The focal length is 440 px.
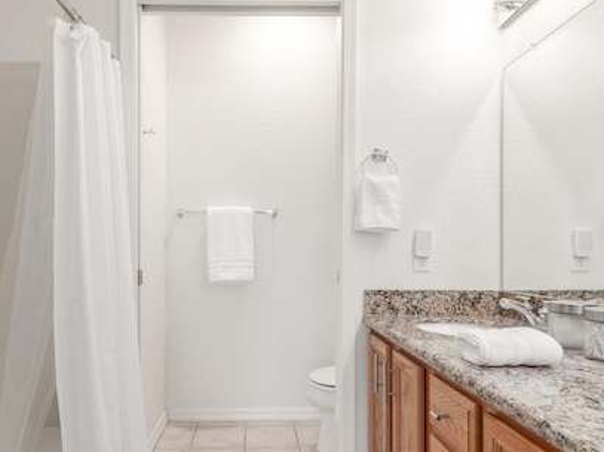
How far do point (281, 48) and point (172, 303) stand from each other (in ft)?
5.97

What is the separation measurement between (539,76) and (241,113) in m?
1.70

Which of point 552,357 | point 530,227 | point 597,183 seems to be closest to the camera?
point 552,357

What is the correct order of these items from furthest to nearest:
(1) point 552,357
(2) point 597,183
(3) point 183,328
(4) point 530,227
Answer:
1. (3) point 183,328
2. (4) point 530,227
3. (2) point 597,183
4. (1) point 552,357

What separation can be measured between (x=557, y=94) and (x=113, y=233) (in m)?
1.63

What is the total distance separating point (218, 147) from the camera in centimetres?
285

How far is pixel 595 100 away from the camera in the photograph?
4.86 ft

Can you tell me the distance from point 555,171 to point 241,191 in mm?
1761

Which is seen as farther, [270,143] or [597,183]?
[270,143]

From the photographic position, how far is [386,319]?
1813mm

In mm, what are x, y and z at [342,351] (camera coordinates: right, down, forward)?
(161, 535, 1846)

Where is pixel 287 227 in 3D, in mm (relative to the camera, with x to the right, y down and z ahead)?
(-111, 15, 2895)

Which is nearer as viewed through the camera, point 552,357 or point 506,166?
point 552,357

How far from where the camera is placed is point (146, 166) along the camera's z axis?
2252 mm

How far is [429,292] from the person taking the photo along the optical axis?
1.90 metres

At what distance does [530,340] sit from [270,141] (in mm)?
2128

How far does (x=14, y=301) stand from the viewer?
1.16 metres

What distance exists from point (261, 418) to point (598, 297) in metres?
2.08

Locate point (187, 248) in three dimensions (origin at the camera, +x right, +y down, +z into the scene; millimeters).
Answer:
(-759, 149, 2803)

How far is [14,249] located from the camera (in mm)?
1209

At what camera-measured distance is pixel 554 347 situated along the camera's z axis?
1.09 m

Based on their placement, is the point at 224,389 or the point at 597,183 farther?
the point at 224,389

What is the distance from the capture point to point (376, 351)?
1734mm
